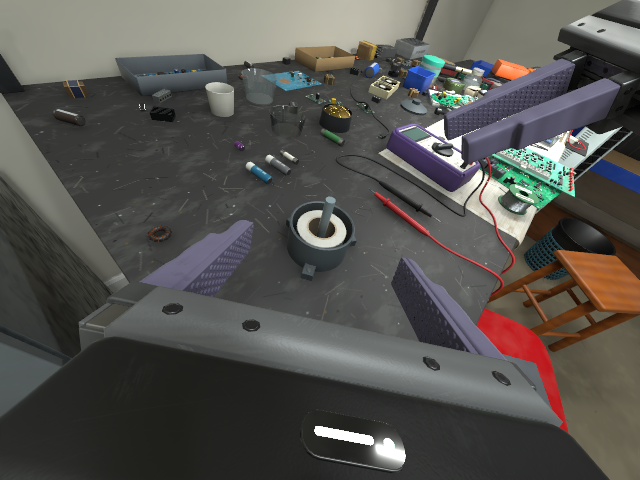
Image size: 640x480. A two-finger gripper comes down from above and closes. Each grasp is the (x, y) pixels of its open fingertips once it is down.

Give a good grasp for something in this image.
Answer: [[249, 182], [266, 168]]

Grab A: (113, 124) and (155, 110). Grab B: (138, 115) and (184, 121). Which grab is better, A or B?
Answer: B

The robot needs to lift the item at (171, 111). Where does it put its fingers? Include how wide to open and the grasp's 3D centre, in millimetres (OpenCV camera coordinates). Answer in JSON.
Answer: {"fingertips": [[143, 123], [180, 109]], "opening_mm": 81, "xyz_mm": [-290, -229, 456]}

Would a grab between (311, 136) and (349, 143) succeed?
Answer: No

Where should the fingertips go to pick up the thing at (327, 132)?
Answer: [[314, 131], [347, 148]]

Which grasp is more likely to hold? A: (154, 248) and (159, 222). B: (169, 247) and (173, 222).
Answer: A

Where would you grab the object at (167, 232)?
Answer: [[150, 250], [168, 220]]

